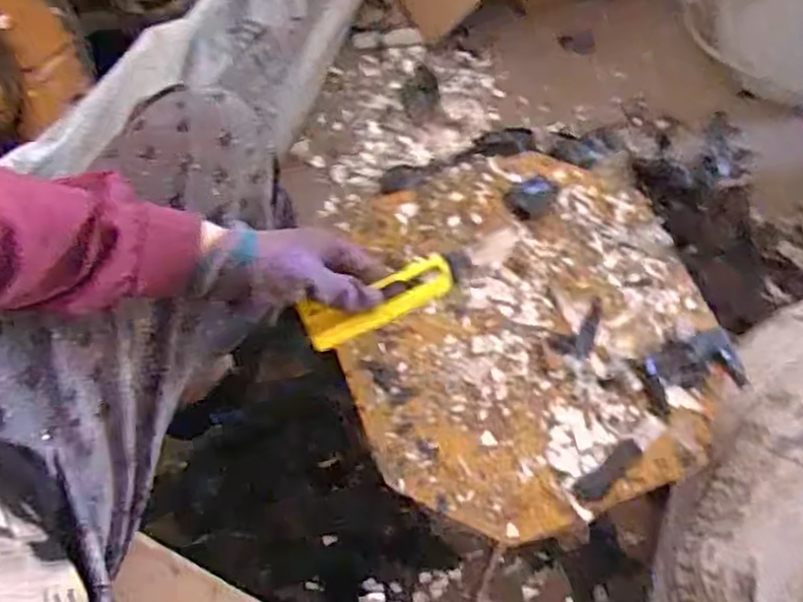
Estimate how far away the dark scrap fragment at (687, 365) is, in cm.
70.6
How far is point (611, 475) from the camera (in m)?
0.66
